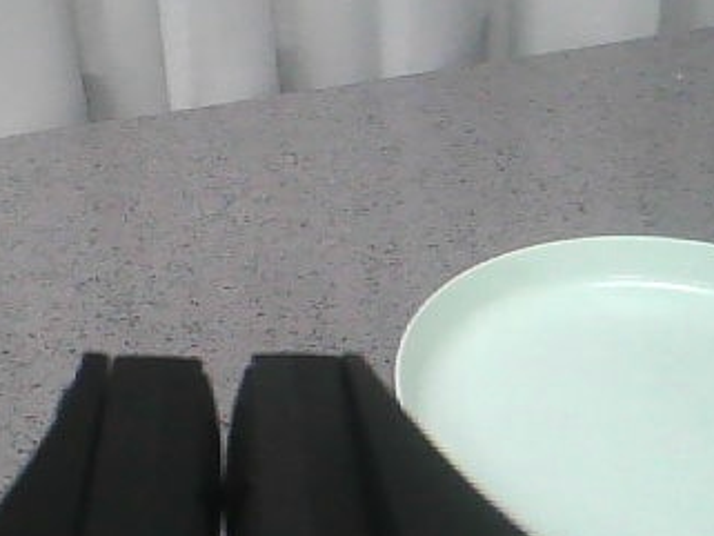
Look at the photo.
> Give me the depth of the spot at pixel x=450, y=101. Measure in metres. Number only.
0.656
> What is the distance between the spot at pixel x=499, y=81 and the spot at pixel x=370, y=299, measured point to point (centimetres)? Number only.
24.3
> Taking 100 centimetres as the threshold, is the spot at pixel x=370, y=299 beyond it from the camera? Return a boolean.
false
